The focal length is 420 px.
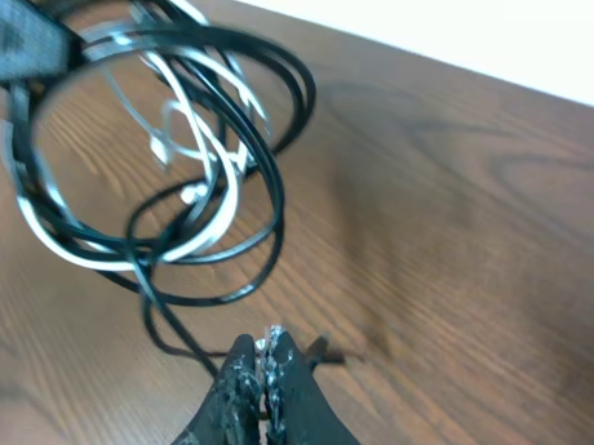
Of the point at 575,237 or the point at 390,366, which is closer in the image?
the point at 390,366

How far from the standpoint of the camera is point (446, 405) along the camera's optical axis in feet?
0.994

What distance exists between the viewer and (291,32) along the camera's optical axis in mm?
571

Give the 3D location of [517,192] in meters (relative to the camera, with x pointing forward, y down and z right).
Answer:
(0.384, -0.026, 0.189)

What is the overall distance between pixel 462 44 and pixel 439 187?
17.3 cm

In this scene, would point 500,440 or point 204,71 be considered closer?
point 204,71

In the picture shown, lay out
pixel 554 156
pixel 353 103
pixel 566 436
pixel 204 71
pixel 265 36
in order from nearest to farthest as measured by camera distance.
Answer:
1. pixel 204 71
2. pixel 566 436
3. pixel 554 156
4. pixel 353 103
5. pixel 265 36

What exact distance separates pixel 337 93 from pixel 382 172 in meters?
0.128

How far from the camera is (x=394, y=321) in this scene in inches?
13.39

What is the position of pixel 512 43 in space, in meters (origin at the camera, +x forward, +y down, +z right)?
(0.426, -0.173, 0.206)

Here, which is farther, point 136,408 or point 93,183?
point 93,183

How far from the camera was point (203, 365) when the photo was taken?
0.340 m

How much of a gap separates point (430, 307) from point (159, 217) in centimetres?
27.9

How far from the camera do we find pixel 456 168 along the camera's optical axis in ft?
1.341

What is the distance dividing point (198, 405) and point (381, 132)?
1.039 feet

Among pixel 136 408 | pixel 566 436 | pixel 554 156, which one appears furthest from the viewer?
pixel 554 156

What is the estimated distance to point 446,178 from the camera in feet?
1.328

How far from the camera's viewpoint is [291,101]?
0.499m

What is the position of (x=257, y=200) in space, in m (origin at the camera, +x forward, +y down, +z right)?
(0.428, -0.022, -0.041)

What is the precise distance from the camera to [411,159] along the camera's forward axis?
0.423 m

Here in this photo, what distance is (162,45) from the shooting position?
0.488 ft

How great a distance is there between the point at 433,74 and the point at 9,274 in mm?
521

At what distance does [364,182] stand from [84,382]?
0.318 metres
